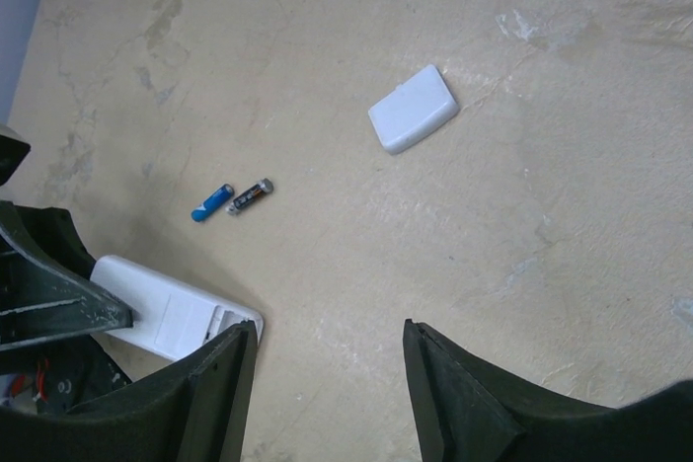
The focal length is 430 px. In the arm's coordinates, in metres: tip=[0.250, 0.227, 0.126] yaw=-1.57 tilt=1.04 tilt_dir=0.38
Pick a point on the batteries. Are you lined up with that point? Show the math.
Batteries: at (211, 202)
Spot straight below the gripper: (440, 308)
Error right in the picture ≈ -0.176 m
Error up in the picture ≈ 0.079 m
Picture right, in the arm's axes = (cos(yaw), sin(yaw)) = (cos(-1.57), sin(-1.57)) = (0.001, -1.000)
Picture up, in the arm's axes = (-sin(yaw), cos(yaw)) = (1.000, 0.001)
Move = error right * picture right + error up * picture up = -0.176 * (0.001, -1.000) + 0.079 * (1.000, 0.001) = (0.079, 0.176) m
Goal = tip + move = (0.250, 0.227) + (0.079, 0.176) = (0.329, 0.403) m
Distance to move = sqrt(0.079^2 + 0.176^2) = 0.193 m
Lined up (within 0.02 m)? 0.193 >= 0.02, so no
